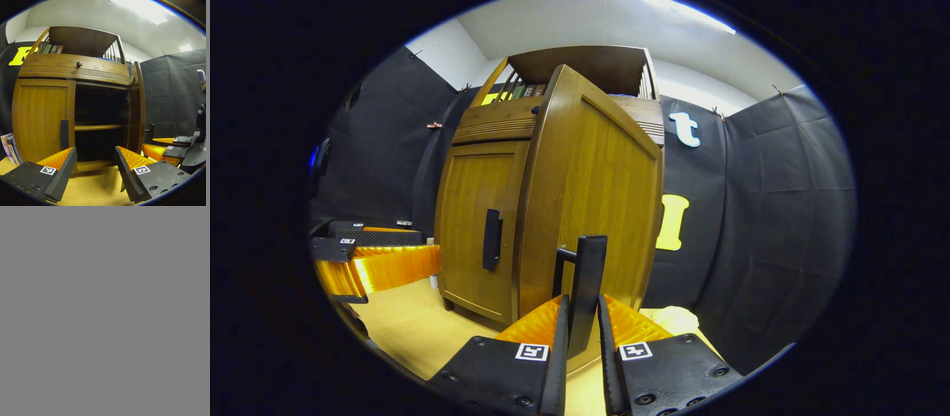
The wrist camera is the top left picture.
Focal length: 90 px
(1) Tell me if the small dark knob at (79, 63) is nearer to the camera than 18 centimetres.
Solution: Nope.
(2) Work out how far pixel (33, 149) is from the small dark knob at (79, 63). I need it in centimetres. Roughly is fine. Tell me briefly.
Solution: approx 48 centimetres
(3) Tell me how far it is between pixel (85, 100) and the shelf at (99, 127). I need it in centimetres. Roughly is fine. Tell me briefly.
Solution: ~39 centimetres
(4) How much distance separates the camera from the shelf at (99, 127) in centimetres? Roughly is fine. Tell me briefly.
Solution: Looks like 39 centimetres.
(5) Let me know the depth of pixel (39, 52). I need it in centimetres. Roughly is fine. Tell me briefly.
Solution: I'd estimate 42 centimetres.
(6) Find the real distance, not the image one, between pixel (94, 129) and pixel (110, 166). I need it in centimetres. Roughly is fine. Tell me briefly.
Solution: About 30 centimetres, straight-line.
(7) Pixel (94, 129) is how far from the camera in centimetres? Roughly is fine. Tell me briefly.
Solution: 38 centimetres, roughly.
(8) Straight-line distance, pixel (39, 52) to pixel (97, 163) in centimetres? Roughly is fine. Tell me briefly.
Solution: Somewhere around 91 centimetres.
